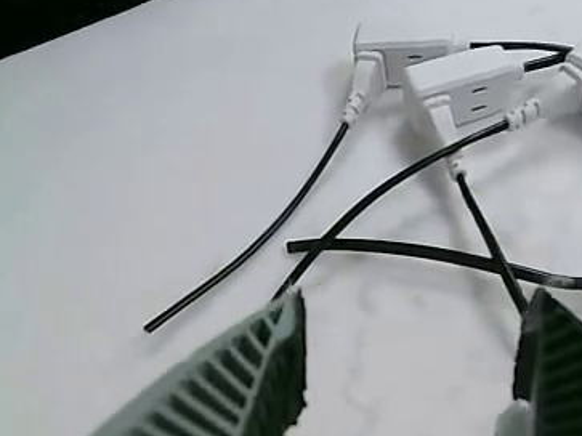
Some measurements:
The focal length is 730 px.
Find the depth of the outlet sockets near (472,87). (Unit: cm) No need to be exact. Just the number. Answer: 29
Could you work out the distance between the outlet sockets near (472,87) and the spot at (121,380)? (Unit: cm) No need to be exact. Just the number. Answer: 17
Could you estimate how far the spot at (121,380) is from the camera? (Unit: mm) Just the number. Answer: 264
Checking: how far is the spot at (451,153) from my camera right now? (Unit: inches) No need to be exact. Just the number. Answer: 11
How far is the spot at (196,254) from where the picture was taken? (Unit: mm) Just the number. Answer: 283
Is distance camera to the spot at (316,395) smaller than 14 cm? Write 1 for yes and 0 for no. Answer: 0
